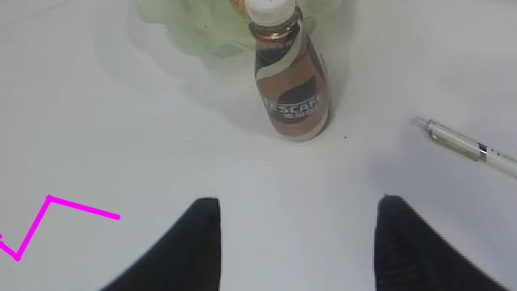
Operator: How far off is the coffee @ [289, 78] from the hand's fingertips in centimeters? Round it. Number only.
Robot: 25
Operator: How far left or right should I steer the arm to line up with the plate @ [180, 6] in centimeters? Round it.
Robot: left 12
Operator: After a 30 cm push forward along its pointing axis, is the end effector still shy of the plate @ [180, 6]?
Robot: yes
